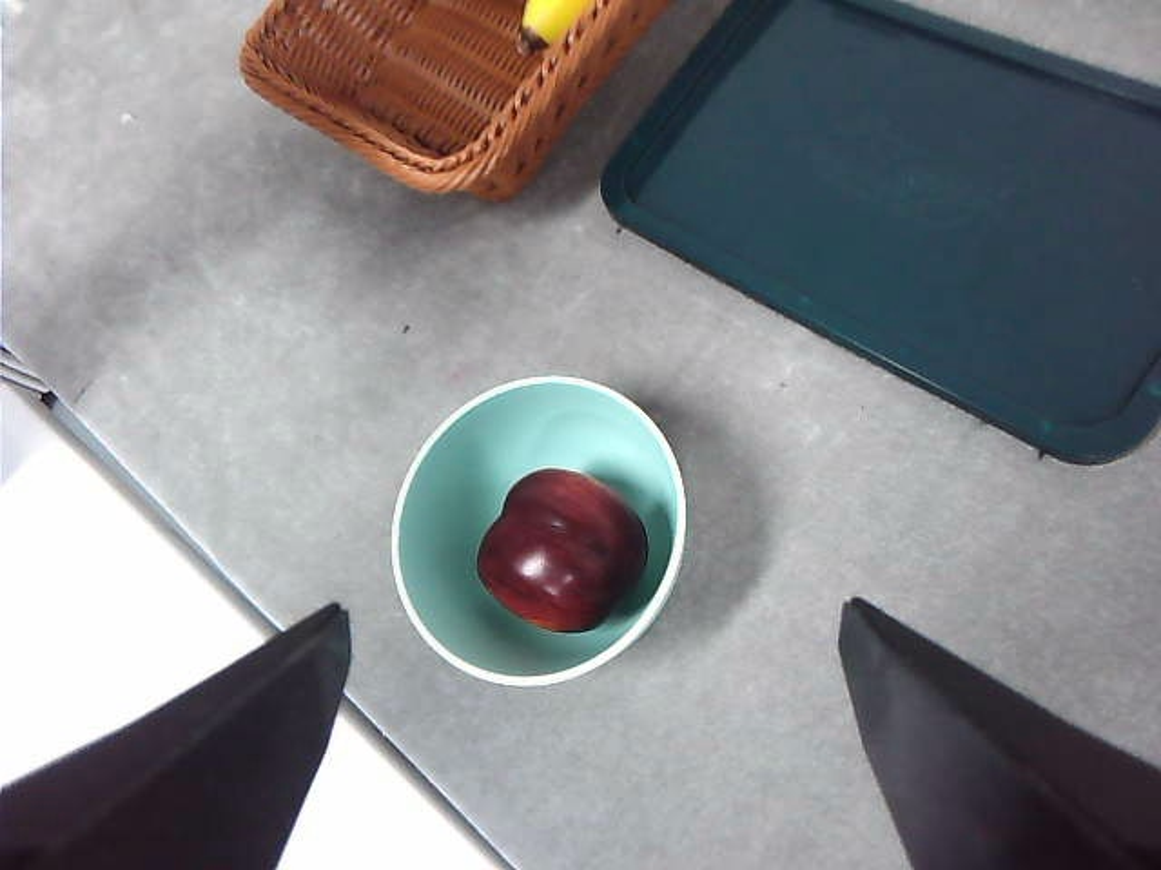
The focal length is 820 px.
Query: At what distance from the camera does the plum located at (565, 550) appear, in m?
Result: The plum located at (565, 550) sits about 0.304 m away.
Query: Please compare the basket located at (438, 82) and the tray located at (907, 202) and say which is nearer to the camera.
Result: The tray is nearer the lens.
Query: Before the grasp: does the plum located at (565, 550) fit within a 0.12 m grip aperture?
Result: yes
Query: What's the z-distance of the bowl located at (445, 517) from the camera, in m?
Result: It's 0.344 m away.
